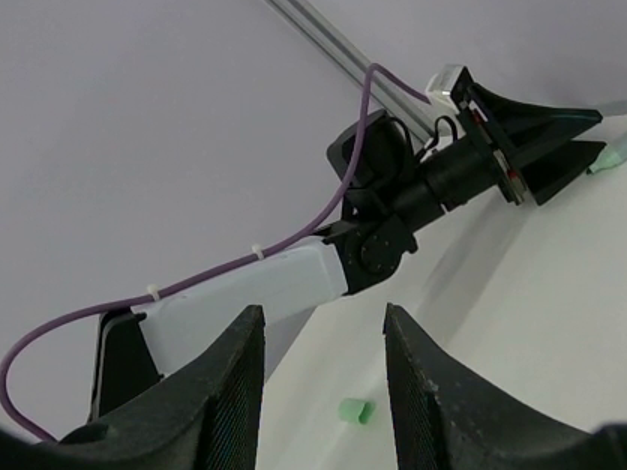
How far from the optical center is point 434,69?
29.73 inches

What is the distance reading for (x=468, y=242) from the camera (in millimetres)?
621

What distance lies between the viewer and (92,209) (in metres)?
0.752

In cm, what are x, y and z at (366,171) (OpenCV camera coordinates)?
(4.9, -5.8, 54.0)

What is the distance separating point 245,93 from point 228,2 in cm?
12.1

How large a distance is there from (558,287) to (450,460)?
450 mm

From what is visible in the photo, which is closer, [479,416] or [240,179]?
[479,416]

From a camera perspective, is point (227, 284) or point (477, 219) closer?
point (227, 284)

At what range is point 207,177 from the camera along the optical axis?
2.629 ft

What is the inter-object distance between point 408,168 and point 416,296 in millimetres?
157

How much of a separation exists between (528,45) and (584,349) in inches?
13.21

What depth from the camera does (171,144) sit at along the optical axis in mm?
780

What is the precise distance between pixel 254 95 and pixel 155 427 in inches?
30.34

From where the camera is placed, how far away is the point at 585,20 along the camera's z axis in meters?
0.524

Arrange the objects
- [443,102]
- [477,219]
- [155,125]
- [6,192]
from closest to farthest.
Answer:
[443,102]
[477,219]
[6,192]
[155,125]

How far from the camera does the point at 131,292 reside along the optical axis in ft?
2.559

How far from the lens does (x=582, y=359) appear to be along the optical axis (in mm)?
415

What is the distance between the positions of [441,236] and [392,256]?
0.149 metres

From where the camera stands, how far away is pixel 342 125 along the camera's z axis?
0.866 metres

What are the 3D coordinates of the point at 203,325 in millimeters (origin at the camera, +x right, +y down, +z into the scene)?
(-89, 72, 476)

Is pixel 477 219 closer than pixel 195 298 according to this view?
No

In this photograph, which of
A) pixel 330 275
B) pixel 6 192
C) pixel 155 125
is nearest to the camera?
pixel 330 275

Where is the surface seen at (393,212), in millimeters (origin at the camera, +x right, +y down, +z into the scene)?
(75, -21, 547)
